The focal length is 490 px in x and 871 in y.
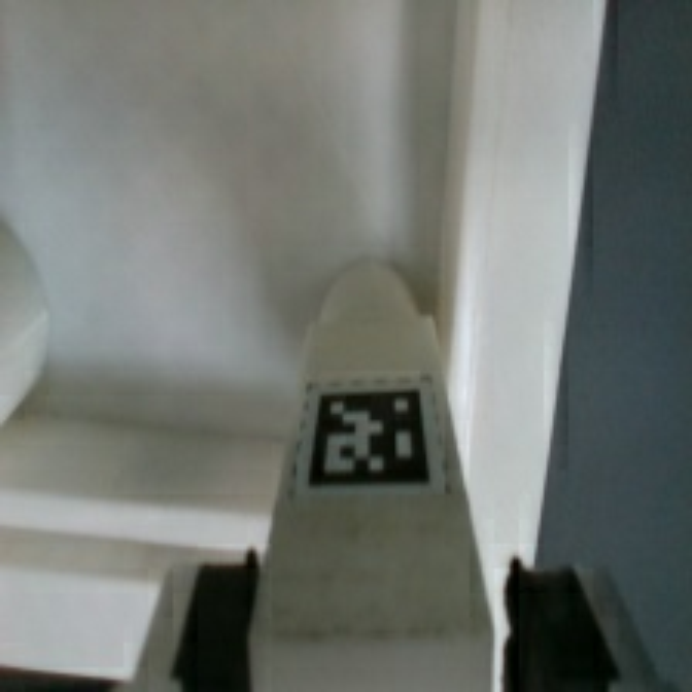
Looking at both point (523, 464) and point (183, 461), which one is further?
point (183, 461)

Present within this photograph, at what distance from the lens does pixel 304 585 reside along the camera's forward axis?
6.9cm

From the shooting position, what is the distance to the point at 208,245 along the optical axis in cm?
14.8

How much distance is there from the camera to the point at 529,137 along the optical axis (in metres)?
0.11

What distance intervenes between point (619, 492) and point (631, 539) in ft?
0.04

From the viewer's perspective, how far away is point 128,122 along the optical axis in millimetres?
141

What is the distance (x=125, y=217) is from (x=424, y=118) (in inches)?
3.54

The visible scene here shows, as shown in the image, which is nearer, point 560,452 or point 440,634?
point 440,634

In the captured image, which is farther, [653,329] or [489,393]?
[653,329]

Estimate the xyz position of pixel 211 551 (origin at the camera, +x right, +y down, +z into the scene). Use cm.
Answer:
(-4.1, 3.5, 14.3)

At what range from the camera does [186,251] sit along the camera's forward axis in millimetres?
148

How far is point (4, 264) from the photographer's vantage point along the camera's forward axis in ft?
0.47

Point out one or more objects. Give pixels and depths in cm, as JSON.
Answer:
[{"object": "leg", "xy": [378, 464], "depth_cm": 8.5}]

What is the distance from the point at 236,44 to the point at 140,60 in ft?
0.09

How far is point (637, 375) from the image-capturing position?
15.5 centimetres

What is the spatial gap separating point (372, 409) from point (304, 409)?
14 mm

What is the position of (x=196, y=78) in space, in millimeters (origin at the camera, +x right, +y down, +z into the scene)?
(-44, -42, 138)

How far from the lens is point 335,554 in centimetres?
7.2
